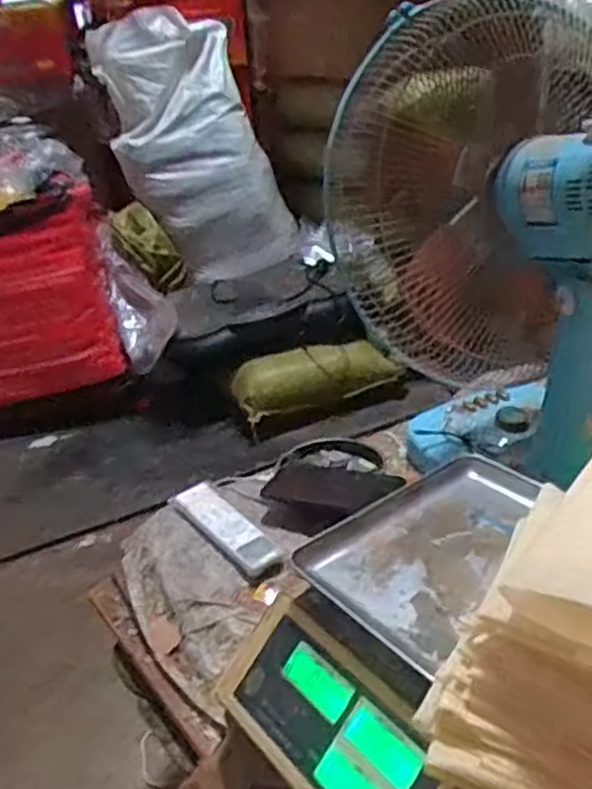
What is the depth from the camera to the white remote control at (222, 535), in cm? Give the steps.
Edges: (188, 489), (274, 572)
True span across the line of sight ≈ 13.6 cm
Span in the image = sqrt((274 - 188)^2 + (572 - 489)^2) = 120 px
Focal length ≈ 730 px
Distance = focal length * true span / span in the image = 730 * 13.6 / 120 = 82.7 cm
